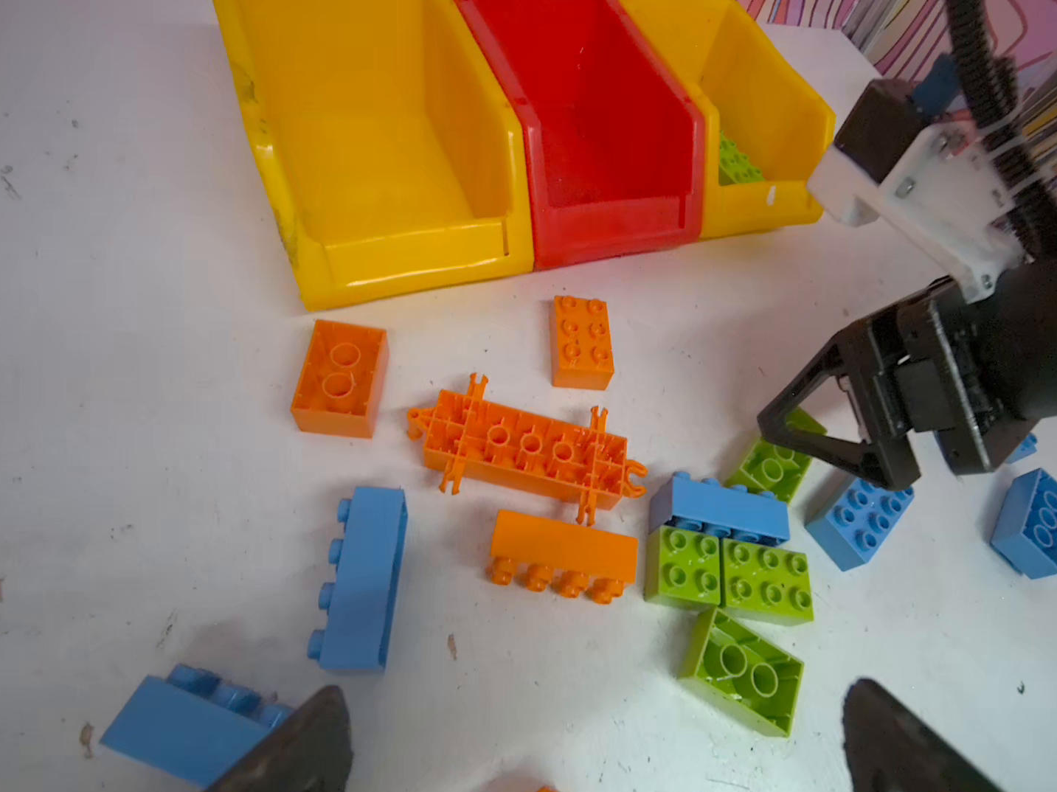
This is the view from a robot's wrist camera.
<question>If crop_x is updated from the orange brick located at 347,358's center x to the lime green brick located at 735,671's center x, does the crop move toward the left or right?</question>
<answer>right</answer>
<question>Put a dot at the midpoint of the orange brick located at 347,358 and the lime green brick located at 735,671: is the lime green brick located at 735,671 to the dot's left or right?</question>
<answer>right</answer>
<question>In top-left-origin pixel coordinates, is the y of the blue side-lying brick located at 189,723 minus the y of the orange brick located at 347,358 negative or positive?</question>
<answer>positive</answer>
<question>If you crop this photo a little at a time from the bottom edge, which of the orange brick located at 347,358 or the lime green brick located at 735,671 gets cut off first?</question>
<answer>the lime green brick</answer>
